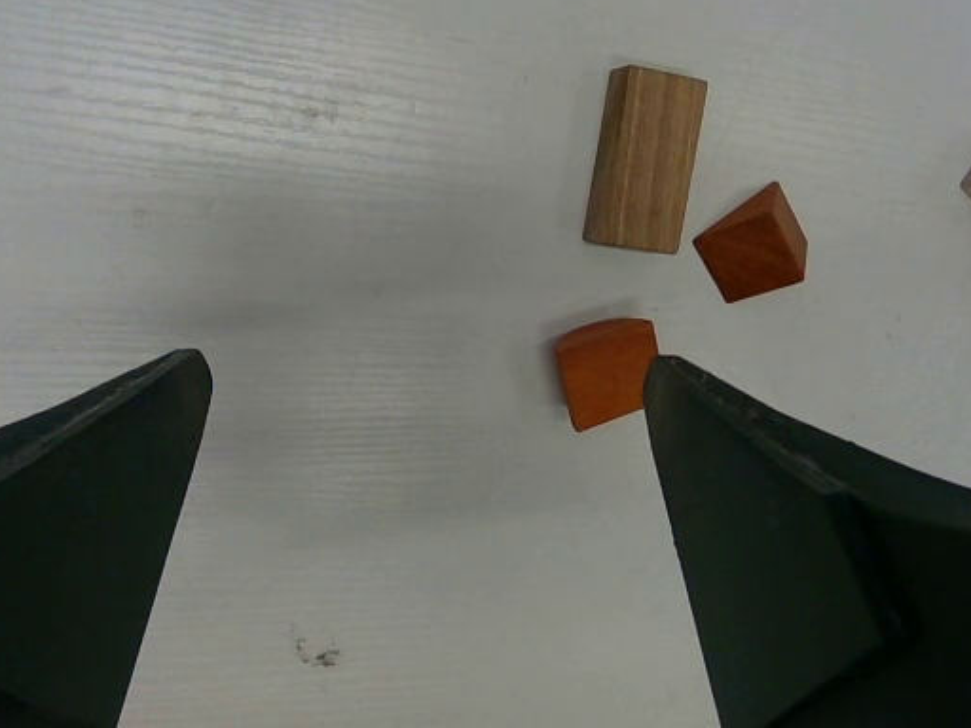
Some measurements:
Operator: If a sheet slid horizontally across the camera's lens and covered the orange-red block at pixel <605, 372> before the red-brown wedge, which side did it come in from, right or left?
Robot: Left.
Operator: Would the red-brown wedge get closer to the centre if the camera's view shifted right?
Robot: Yes.
Operator: Which of the red-brown wedge or the orange-red block at pixel <605, 372> has the larger y coordinate if y increases upward in the image?
Robot: The red-brown wedge.
Operator: Rotate this image 180 degrees: would the orange-red block at pixel <605, 372> then appear higher than the red-brown wedge?
Robot: Yes.
